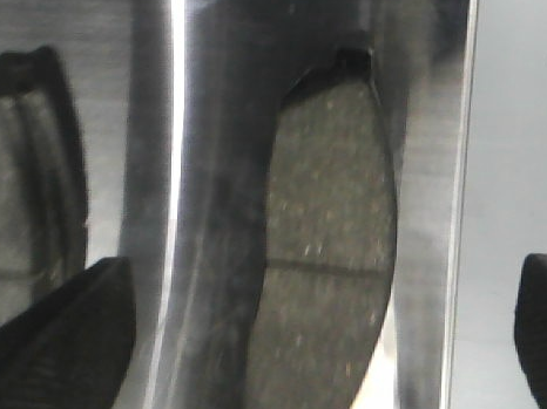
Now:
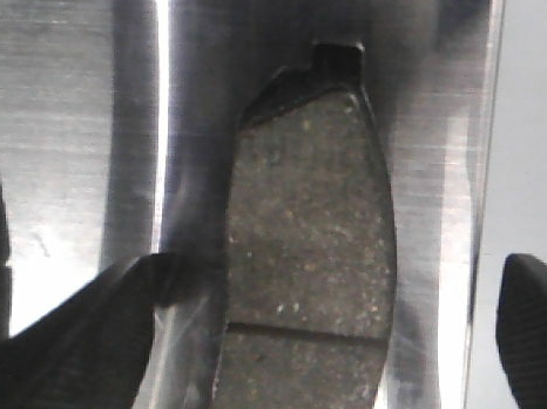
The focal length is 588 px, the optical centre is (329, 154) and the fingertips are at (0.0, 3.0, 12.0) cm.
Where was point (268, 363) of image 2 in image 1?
[297, 295]
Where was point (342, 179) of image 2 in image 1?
[355, 147]
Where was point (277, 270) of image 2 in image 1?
[305, 219]
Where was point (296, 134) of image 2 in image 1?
[322, 112]
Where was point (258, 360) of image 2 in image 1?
[289, 292]
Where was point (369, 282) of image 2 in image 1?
[375, 228]
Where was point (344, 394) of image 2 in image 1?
[356, 320]
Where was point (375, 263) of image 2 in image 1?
[379, 213]
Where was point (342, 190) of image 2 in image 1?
[355, 156]
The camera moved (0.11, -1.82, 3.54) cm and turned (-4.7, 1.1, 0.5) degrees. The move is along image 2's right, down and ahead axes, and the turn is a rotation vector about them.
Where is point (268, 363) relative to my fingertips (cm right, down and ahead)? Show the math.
Match in image 1: (297, 295)
Lens distortion: small
Without the rotation = (297, 295) rotated by (4.7, -1.1, -0.5) degrees = (287, 245)
Shift in y = 245 - 363 = -118 px
Pixels from centre = 245 - 154 = 91 px
Depth = (focal length × move down - pixels from centre × move ahead) / shift = (588 × (-1.82) - 91 × 3.54) / (-118) = (-1070.16 - 322.14) / (-118) = -1392.3 / (-118) = 11.8 cm
Right of the camera = (x - centre x) × depth / focal length = (268 - 329) × 11.8 / 588 = -1.2 cm
Down from the camera = (y - centre y) × depth / focal length = (363 - 154) × 11.8 / 588 = 4.2 cm
Offset = (right, down, depth) - fingertips = (-1.2, 4.2, 11.8) - (0.0, 3.0, 12.0) = (-1.2, 1.2, -0.2) cm
Would the fingertips close on that exact spot? maybe
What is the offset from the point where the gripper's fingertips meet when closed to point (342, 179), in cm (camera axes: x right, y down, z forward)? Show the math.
Match in image 1: (355, 147)
Lens distortion: small
Without the rotation = (355, 147) rotated by (4.7, -1.1, -0.5) degrees = (344, 98)
Shift in y = 98 - 179 = -81 px
Pixels from centre = 98 - 154 = -56 px
Depth = (focal length × move down - pixels from centre × move ahead) / shift = (588 × (-1.82) - (-56) × 3.54) / (-81) = (-1070.16 - (-198.24)) / (-81) = -871.92 / (-81) = 10.8 cm
Right of the camera = (x - centre x) × depth / focal length = (342 - 329) × 10.8 / 588 = 0.2 cm
Down from the camera = (y - centre y) × depth / focal length = (179 - 154) × 10.8 / 588 = 0.5 cm
Offset = (right, down, depth) - fingertips = (0.2, 0.5, 10.8) - (0.0, 3.0, 12.0) = (0.2, -2.5, -1.2) cm
Would the fingertips close on that exact spot? no
